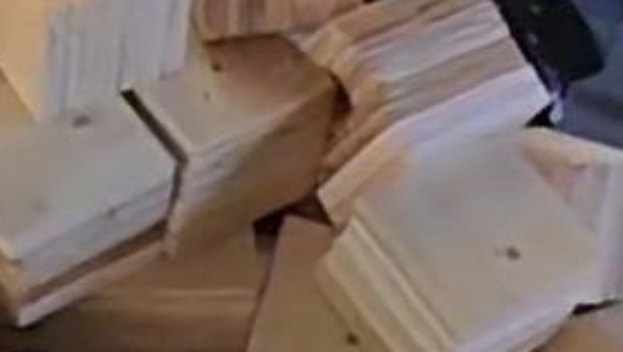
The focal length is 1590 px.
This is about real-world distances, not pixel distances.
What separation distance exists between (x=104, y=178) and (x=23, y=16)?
0.091 m

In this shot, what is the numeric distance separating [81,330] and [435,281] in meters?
0.199

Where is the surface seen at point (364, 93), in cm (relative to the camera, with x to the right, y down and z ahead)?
(2.6, -4.1, 79.9)

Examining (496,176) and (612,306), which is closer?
(496,176)

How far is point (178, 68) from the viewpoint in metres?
0.787

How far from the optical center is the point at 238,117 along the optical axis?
79.2cm

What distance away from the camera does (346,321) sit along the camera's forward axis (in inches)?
32.15

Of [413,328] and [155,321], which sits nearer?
[413,328]

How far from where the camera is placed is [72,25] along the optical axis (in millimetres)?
717

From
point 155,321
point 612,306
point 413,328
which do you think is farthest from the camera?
point 612,306

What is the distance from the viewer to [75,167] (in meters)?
0.762

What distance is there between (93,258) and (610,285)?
326 mm

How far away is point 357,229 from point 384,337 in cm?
5.5

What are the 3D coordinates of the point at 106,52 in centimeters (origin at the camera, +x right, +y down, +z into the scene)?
(-9.7, -5.9, 75.0)

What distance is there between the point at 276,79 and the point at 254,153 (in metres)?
0.041

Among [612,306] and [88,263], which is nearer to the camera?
[88,263]

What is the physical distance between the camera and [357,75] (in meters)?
0.799

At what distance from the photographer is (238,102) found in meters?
0.795

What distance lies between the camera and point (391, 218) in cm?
76.6

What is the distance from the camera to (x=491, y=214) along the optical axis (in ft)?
2.548

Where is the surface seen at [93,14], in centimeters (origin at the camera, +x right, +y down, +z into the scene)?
(-9.9, -7.4, 71.6)

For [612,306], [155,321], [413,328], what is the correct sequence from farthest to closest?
[612,306] → [155,321] → [413,328]

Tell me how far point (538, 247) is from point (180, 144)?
180mm
